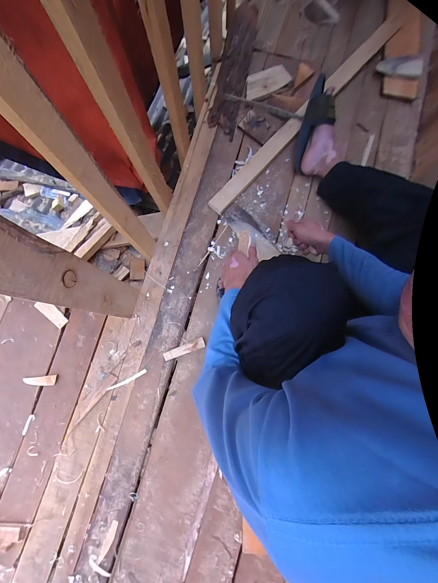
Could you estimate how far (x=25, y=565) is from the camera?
658mm

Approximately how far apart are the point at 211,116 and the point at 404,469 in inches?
37.90

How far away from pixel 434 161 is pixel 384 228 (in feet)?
1.178

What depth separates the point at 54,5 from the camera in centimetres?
29.1

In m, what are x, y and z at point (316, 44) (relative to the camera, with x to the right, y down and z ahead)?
(0.336, -0.850, 0.845)

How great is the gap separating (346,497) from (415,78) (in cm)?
118.5

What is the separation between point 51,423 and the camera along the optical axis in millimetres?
709

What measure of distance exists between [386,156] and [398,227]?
418mm

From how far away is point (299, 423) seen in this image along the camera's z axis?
0.516 feet

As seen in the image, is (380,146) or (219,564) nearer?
(219,564)

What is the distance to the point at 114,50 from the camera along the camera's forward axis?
2.269 ft

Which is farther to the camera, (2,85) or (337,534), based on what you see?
(2,85)

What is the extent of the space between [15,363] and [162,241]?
22.53 inches

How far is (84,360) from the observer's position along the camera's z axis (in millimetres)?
742

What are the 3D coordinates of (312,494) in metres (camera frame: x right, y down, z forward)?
(0.047, 0.104, 0.125)

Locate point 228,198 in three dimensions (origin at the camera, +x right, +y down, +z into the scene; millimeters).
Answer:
(29, -292, 775)

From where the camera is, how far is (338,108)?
2.623ft

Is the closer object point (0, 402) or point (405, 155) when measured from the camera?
point (0, 402)

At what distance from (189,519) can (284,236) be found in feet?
2.790

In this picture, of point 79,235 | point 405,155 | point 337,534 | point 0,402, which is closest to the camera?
point 337,534

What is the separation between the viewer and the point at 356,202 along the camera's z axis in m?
0.695

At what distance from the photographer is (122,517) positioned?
67.2 cm

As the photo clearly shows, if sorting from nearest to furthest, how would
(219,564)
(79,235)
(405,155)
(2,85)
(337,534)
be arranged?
(337,534), (2,85), (219,564), (405,155), (79,235)
